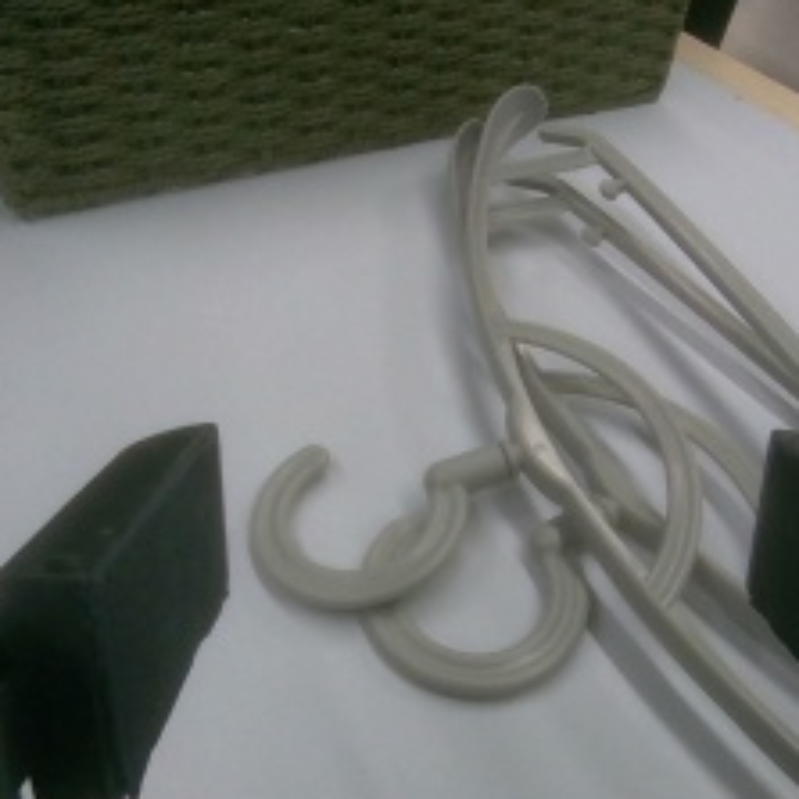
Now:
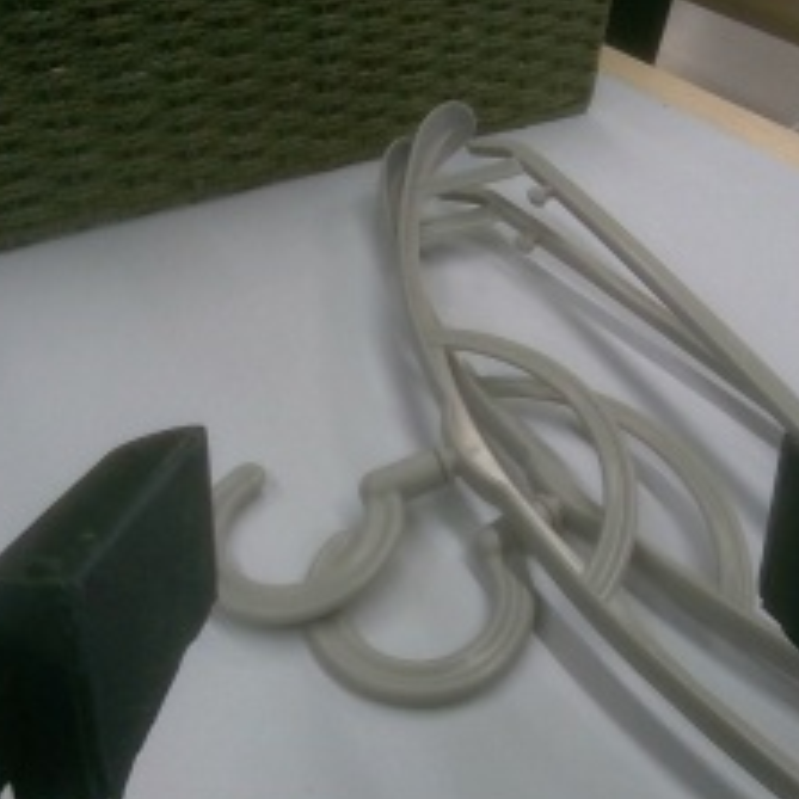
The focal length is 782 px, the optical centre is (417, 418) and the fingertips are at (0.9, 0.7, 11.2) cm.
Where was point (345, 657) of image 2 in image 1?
[402, 646]
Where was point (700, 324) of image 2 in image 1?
[771, 332]
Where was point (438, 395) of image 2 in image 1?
[505, 389]
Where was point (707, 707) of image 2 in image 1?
[755, 712]
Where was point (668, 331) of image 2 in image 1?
[735, 338]
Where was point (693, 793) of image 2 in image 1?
out of view
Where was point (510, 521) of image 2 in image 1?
[570, 519]
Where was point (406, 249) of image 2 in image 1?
[475, 235]
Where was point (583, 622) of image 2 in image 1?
[638, 625]
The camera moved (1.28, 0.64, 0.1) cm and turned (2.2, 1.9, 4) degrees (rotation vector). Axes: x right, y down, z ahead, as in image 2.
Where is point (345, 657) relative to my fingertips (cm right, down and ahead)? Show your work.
Same point in image 1: (402, 646)
Lens distortion: small
With the camera's turn undone = (402, 646) rotated by (-2.2, -1.9, -4) degrees = (393, 681)
Parallax in x = 393 - 345 = 48 px
Pixels from centre = 393 - 417 = -24 px
Depth = (focal length * move right - pixels from centre * move ahead) / parallax = (782 * 1.28 - (-24) * 0.1) / 48 = (1000.96 - (-2.4)) / 48 = 1003.36 / 48 = 20.9 cm
Right of the camera = (x - centre x) * depth / focal length = (345 - 417) * 20.9 / 782 = -1.9 cm
Down from the camera = (y - centre y) * depth / focal length = (657 - 418) * 20.9 / 782 = 6.4 cm
Offset = (right, down, depth) - fingertips = (-1.9, 6.4, 20.9) - (0.9, 0.7, 11.2) = (-2.8, 5.7, 9.7) cm
Between the fingers? no
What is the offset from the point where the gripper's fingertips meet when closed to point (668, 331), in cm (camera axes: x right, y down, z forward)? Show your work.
Same point in image 1: (735, 338)
Lens distortion: small
With the camera's turn undone = (735, 338) rotated by (-2.2, -1.9, -4) degrees = (699, 348)
Parallax in x = 699 - 668 = 31 px
Pixels from centre = 699 - 417 = 282 px
Depth = (focal length * move right - pixels from centre * move ahead) / parallax = (782 * 1.28 - 282 * 0.1) / 31 = (1000.96 - 28.2) / 31 = 972.76 / 31 = 31.4 cm
Right of the camera = (x - centre x) * depth / focal length = (668 - 417) * 31.4 / 782 = 10.1 cm
Down from the camera = (y - centre y) * depth / focal length = (331 - 418) * 31.4 / 782 = -3.5 cm
Offset = (right, down, depth) - fingertips = (10.1, -3.5, 31.4) - (0.9, 0.7, 11.2) = (9.2, -4.2, 20.2) cm
Between the fingers? no
